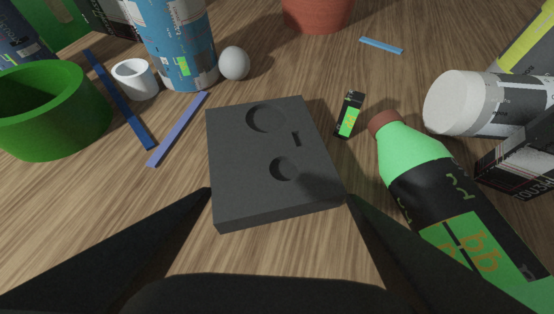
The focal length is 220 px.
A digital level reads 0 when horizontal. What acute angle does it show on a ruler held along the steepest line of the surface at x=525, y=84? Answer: 10 deg
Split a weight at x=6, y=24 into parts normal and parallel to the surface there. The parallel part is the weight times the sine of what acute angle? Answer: 90 deg
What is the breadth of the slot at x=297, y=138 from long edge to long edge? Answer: 0.3 inches
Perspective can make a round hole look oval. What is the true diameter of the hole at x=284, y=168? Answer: 1.0 inches
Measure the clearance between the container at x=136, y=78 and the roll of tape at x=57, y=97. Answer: 0.8 inches
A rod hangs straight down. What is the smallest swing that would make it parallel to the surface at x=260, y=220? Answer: 0 deg
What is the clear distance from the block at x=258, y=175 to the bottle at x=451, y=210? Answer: 1.5 inches
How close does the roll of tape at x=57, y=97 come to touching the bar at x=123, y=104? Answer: 0.2 inches
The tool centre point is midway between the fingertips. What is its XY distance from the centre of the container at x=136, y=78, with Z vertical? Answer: 9.5 inches
